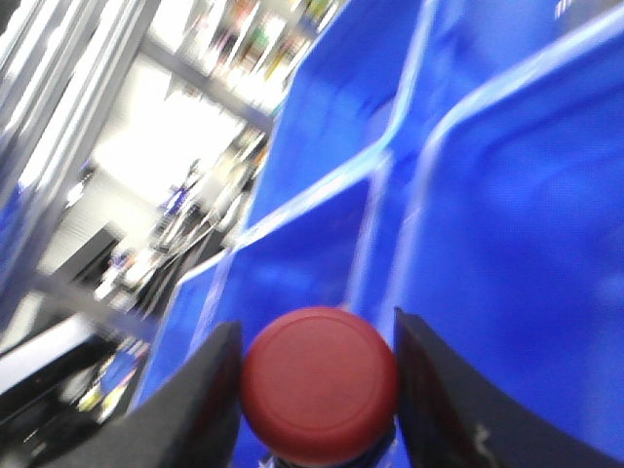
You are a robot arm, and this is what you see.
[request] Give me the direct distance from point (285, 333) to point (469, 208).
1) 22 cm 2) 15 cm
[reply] 1
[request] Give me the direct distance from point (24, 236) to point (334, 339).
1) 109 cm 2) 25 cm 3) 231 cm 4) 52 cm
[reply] 1
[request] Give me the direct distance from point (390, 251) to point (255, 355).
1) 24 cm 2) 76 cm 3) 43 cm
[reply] 1
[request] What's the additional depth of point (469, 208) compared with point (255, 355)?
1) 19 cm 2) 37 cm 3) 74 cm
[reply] 1
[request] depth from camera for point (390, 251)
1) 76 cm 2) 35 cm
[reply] 2
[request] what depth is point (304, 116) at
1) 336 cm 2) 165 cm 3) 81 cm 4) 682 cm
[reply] 3
